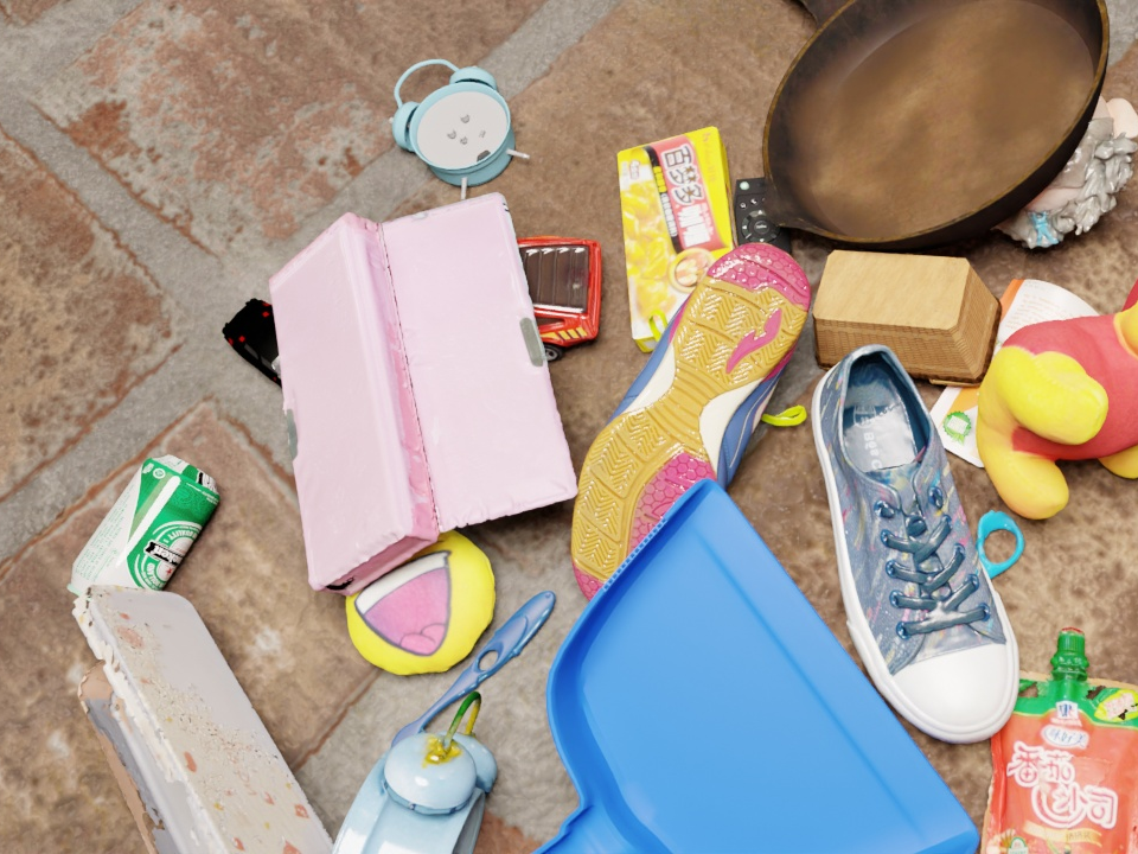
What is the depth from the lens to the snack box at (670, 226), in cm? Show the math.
Edges: (635, 146), (652, 350)
Physical size parallel to the image plane ~ 14.1 cm
Size in pixels = sqrt((652 - 635)**2 + (350 - 146)**2) = 205 px
Focal length ~ 1090 px
Distance = focal length * physical size / size in pixels = 1090 * 14.1 / 205 = 75.0 cm
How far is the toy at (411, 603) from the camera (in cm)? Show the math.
Edges: (357, 651), (490, 562)
Physical size parallel to the image plane ~ 9.8 cm
Size in pixels = sqrt((490 - 357)**2 + (651 - 562)**2) = 160 px
Distance = focal length * physical size / size in pixels = 1090 * 9.8 / 160 = 66.8 cm
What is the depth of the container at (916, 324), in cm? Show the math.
Edges: (811, 315), (999, 315)
Physical size parallel to the image plane ~ 11.7 cm
Size in pixels = 999 - 811 = 188 px
Distance = focal length * physical size / size in pixels = 1090 * 11.7 / 188 = 67.8 cm
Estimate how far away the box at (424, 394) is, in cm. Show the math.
Edges: (351, 214), (432, 544)
Physical size parallel to the image plane ~ 20.8 cm
Size in pixels = sqrt((432 - 351)**2 + (544 - 214)**2) = 340 px
Distance = focal length * physical size / size in pixels = 1090 * 20.8 / 340 = 66.7 cm
